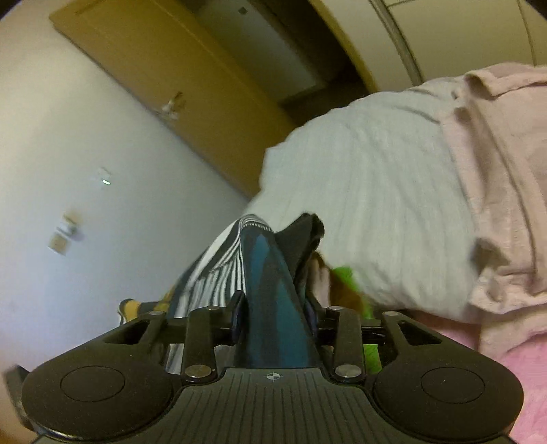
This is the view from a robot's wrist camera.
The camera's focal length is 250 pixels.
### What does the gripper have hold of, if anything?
A piece of dark fabric

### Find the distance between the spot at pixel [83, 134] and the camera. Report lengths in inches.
36.3

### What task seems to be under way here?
Cloth or clothing seems to be getting picked up or handled, perhaps to tidy or fold it.

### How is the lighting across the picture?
It is uneven, with a fairly dim room and a bright glare on the wall at the left.

